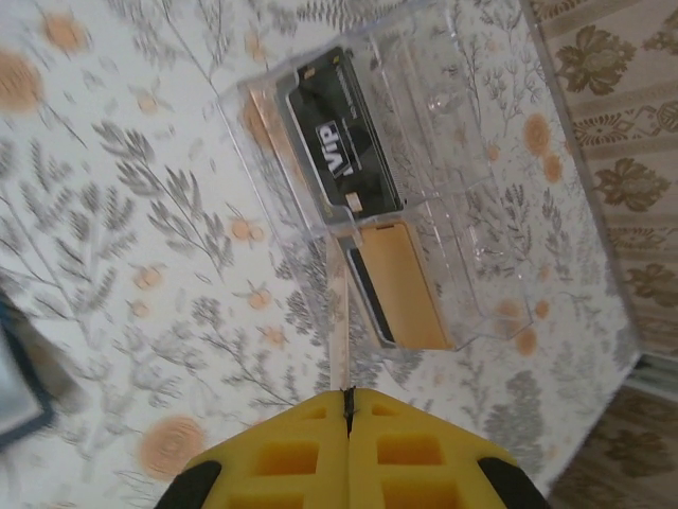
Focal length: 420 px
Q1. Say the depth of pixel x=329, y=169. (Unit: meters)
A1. 0.246

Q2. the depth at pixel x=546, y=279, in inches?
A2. 16.7

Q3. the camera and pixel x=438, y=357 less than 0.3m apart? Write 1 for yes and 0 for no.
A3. 0

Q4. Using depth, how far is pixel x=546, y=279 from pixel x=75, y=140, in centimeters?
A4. 41.7

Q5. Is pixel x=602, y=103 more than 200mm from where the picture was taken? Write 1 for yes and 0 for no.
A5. 1

